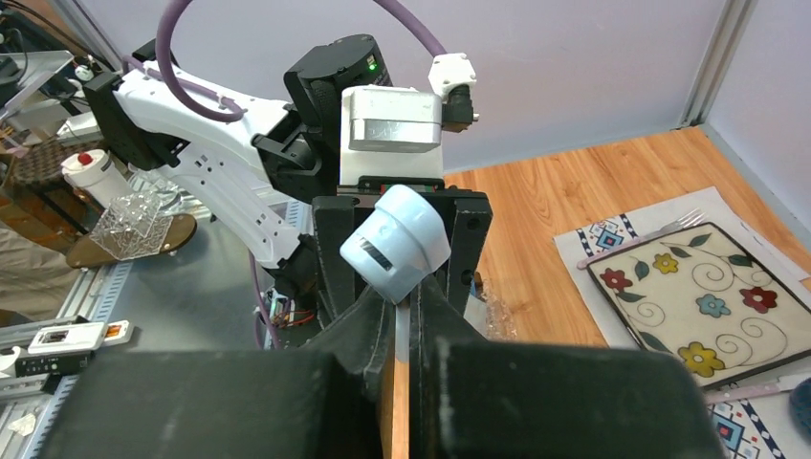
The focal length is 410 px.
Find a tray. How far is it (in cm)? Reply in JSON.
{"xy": [705, 306], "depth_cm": 55.7}
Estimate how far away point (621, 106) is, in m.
0.810
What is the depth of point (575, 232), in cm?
68.7
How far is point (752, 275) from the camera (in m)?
0.565
